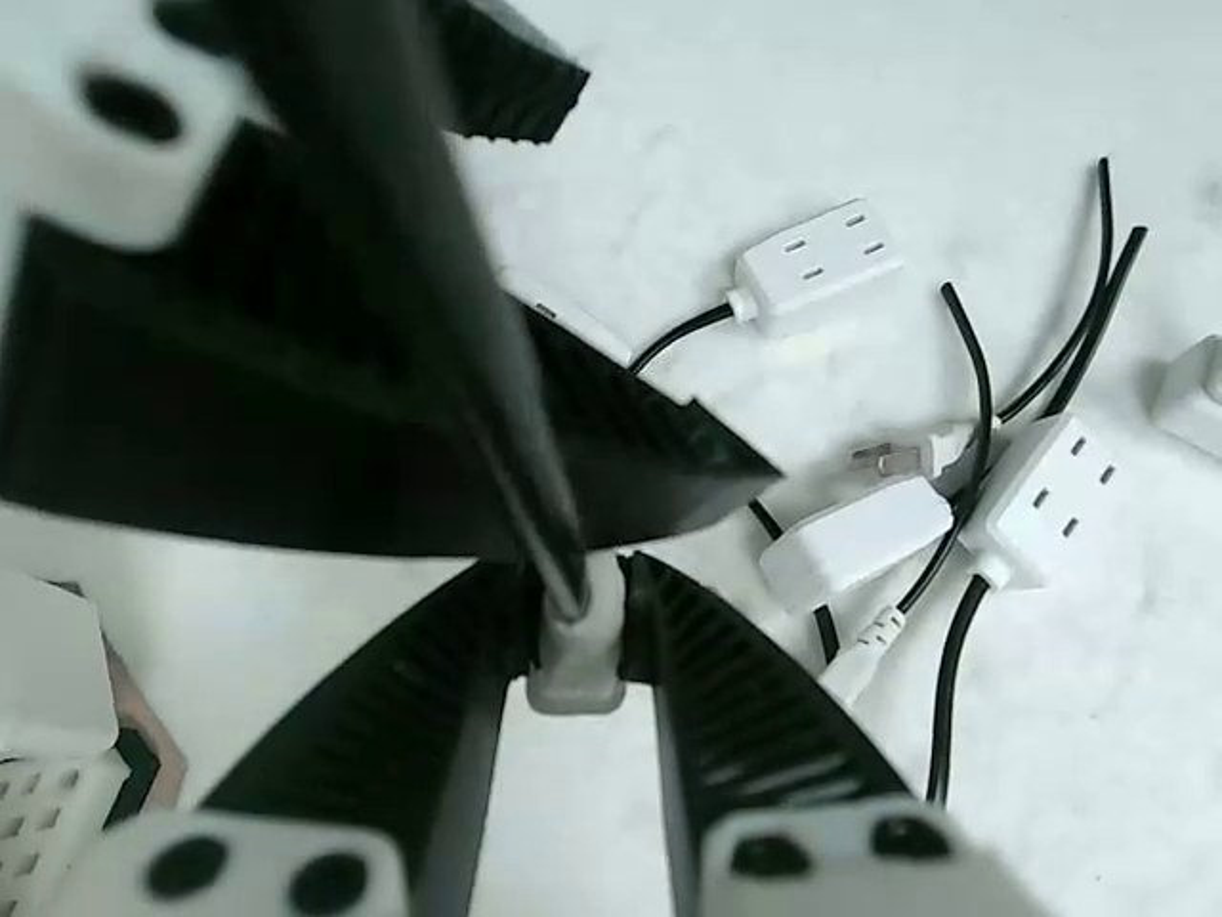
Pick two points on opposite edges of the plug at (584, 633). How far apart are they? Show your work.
Actual size: about 1.1 cm
Edges: (541, 633), (621, 633)
Size in pixels = 621 - 541 = 80 px
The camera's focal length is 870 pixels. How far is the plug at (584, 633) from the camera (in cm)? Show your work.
Distance from the camera = focal length * actual size / size in pixels = 870 * 1.1 / 80 = 12.0 cm
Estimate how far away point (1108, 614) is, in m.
0.26
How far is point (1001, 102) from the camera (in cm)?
34.2
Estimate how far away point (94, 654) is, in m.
0.23
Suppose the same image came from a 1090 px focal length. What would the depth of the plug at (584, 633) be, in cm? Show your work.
Distance from the camera = focal length * actual size / size in pixels = 1090 * 1.1 / 80 = 15.0 cm
